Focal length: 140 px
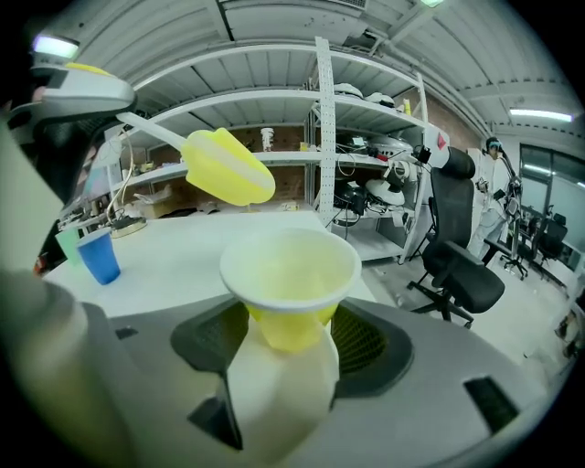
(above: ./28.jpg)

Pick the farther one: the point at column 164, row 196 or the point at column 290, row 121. the point at column 290, row 121
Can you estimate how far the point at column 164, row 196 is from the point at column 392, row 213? 2.152 m
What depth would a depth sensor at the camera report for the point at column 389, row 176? 1.076 m
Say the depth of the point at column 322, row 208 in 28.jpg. 1.014 m
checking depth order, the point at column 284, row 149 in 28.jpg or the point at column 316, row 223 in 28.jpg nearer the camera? the point at column 316, row 223 in 28.jpg
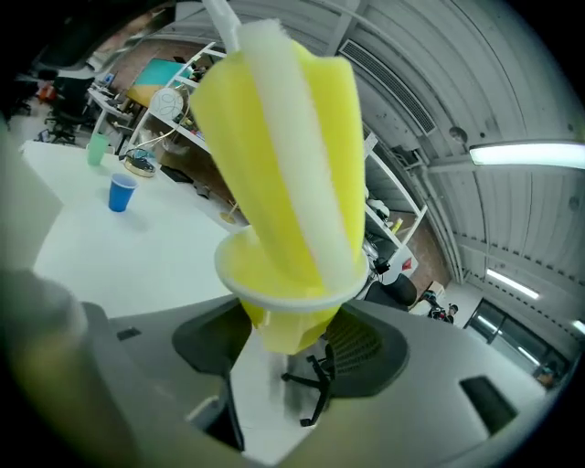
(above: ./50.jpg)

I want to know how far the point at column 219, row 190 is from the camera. 1.655 m
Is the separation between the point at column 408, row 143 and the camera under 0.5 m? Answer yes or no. no
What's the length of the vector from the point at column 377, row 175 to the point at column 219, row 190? 1.900 m
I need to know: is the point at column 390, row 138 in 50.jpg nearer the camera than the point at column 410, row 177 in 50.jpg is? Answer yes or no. yes
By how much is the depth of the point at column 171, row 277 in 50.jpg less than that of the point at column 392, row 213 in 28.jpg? 0.839 m
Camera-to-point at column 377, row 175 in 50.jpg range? 1.302 m
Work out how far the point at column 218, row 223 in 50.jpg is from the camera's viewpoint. 1.022 m
